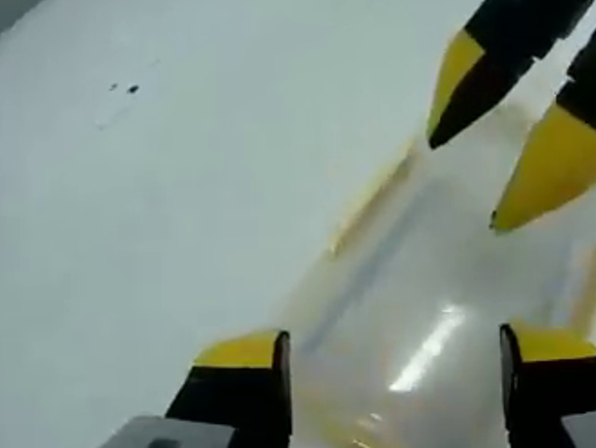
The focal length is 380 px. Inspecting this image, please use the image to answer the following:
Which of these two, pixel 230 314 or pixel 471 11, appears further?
pixel 471 11

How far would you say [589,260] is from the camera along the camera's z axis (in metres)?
0.195

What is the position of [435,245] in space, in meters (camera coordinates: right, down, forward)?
(0.084, 0.015, 0.226)

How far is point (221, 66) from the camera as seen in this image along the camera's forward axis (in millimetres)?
347

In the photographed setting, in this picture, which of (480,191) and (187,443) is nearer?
(187,443)

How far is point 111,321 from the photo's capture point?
0.805 ft

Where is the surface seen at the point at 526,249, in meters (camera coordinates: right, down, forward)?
(0.140, 0.021, 0.211)

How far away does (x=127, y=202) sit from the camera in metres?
0.290

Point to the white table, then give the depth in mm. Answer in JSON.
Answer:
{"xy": [165, 171], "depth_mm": 296}

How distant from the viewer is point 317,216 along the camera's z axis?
25.2 cm

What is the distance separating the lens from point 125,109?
0.345 meters

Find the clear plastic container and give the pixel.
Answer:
(437, 325)

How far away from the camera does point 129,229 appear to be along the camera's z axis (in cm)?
27.8

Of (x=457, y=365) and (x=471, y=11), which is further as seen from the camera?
(x=471, y=11)

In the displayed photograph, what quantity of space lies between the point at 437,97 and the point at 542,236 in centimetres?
13.5

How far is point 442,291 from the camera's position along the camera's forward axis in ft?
0.699

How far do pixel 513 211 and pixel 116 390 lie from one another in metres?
0.254

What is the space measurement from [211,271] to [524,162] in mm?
201

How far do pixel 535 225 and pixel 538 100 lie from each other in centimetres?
12.2
